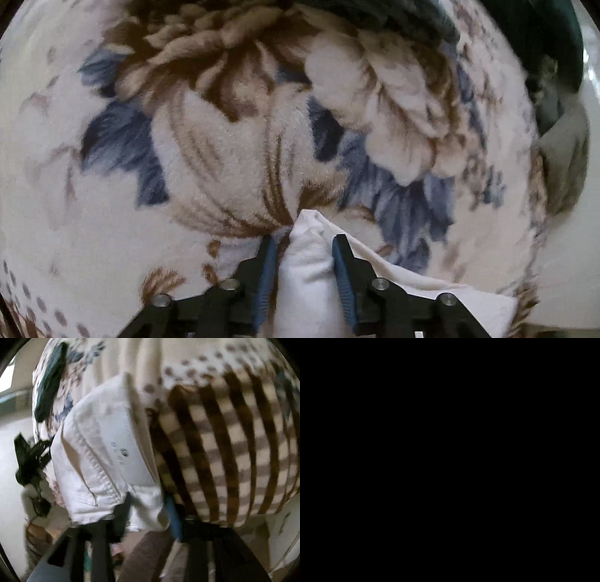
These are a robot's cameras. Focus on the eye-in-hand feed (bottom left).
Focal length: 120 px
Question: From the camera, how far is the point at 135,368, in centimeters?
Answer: approximately 11.0 centimeters

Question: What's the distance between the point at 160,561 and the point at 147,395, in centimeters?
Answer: approximately 48.9 centimeters

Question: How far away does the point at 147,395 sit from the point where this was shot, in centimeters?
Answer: approximately 11.8 centimeters

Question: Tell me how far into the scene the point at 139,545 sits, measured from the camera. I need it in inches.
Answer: approximately 15.5 inches

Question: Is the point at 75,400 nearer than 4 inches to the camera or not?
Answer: no

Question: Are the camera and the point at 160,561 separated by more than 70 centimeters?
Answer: no

